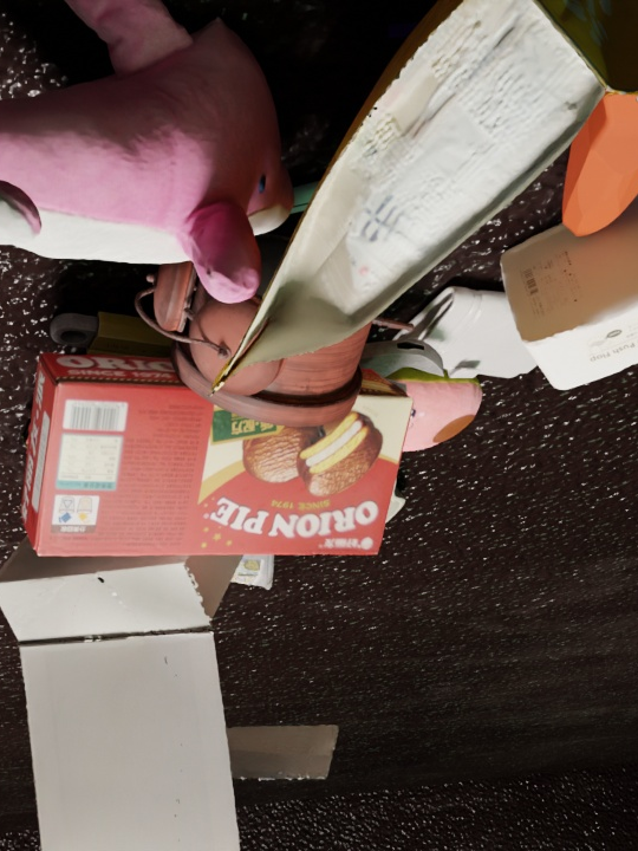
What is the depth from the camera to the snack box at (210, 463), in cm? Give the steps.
Edge pixels: (24, 458), (400, 458)
True span parallel to the image plane ≈ 23.9 cm
Span in pixels = 400 - 24 = 376 px
Focal length ≈ 1080 px
Depth = focal length × true span / span in pixels = 1080 × 23.9 / 376 = 68.6 cm
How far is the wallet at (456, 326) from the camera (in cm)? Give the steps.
Edge pixels: (393, 338), (520, 338)
True span parallel to the image plane ≈ 9.1 cm
Span in pixels = 520 - 393 = 127 px
Depth = focal length × true span / span in pixels = 1080 × 9.1 / 127 = 77.4 cm
